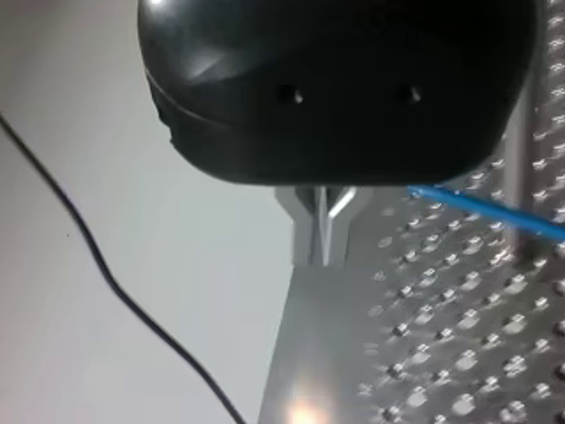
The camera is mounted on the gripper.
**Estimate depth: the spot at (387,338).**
10.3in.

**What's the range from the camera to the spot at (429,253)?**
10.9in.

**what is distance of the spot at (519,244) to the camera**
10.1in.

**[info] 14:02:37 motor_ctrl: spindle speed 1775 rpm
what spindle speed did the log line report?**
1775 rpm

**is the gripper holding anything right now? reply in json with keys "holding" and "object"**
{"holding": false, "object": null}

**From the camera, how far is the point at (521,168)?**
8.3in.

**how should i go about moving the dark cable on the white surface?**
lift it gently, don't yank it

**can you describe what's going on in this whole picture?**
a rounded black gripper body with small grey fingers hangs over the scene from the top. on the left there's a plain white surface with a dark cable running across it, and on the right there's a shiny metal surface covered in rows of bumps or holes, with a blue rod or tube near the gripper. a warm patch of light shows on the grey area at the bottom.

